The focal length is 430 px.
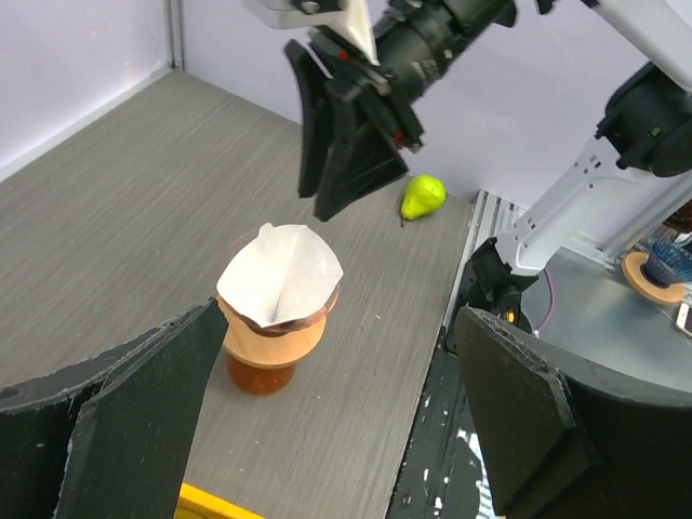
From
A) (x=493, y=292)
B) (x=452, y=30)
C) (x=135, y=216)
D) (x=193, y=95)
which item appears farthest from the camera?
(x=193, y=95)

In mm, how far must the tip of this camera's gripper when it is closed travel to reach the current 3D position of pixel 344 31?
171

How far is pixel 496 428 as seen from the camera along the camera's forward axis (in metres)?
0.112

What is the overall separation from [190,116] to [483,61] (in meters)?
0.554

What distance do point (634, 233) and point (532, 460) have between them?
909mm

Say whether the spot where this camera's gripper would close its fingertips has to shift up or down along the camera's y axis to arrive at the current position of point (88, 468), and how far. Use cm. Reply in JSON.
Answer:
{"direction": "down", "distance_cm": 1.8}

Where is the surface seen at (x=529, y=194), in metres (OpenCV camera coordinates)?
(0.378, -0.140, 0.877)

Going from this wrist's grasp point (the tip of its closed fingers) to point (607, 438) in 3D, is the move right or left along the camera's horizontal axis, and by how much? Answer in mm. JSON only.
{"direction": "right", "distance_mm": 45}

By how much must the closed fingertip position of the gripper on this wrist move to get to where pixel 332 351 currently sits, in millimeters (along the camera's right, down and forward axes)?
(-17, 109, 451)

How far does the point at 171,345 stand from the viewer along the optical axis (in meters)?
0.110

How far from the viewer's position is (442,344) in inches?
25.57

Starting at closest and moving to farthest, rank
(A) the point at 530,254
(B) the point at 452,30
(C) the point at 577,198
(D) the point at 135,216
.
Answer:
(B) the point at 452,30 < (C) the point at 577,198 < (A) the point at 530,254 < (D) the point at 135,216

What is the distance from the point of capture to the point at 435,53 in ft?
0.889

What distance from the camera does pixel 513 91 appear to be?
2.435 ft

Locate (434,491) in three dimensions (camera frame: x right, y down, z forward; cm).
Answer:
(10.7, 28.3, 52.0)

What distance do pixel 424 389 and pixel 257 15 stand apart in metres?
0.514

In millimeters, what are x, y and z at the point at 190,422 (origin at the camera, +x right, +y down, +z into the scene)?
(-46, 47, 124)

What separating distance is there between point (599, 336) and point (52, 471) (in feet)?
2.740

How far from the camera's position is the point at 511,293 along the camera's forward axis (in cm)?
59.1

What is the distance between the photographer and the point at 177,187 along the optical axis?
0.713 m

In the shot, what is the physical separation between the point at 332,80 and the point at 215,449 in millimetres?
430

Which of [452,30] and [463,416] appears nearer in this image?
[452,30]

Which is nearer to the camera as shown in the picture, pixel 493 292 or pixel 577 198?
pixel 577 198

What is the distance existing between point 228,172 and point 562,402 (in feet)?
2.464

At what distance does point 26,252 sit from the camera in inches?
22.83

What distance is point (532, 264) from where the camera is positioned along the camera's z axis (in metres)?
0.567
